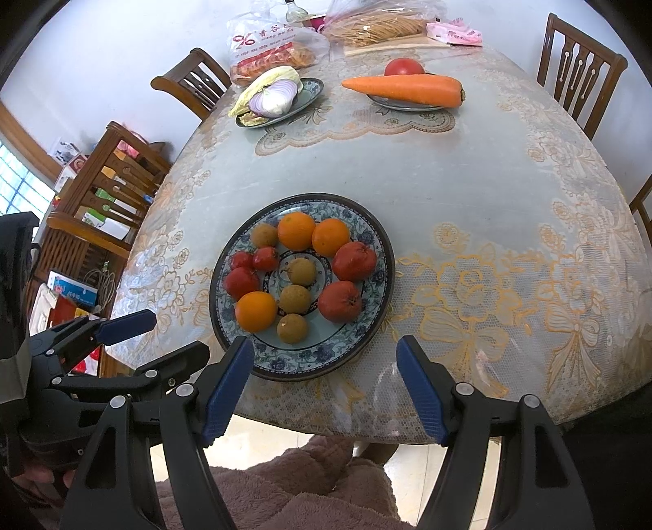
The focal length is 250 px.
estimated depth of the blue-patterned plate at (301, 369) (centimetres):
18.2
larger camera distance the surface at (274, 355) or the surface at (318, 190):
surface at (318, 190)
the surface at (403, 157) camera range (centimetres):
25.8
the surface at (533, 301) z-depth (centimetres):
15.8
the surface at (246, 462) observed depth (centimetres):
85.3
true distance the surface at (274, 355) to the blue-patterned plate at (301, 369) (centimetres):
3.0
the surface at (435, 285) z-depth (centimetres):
19.3
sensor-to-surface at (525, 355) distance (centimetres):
14.6
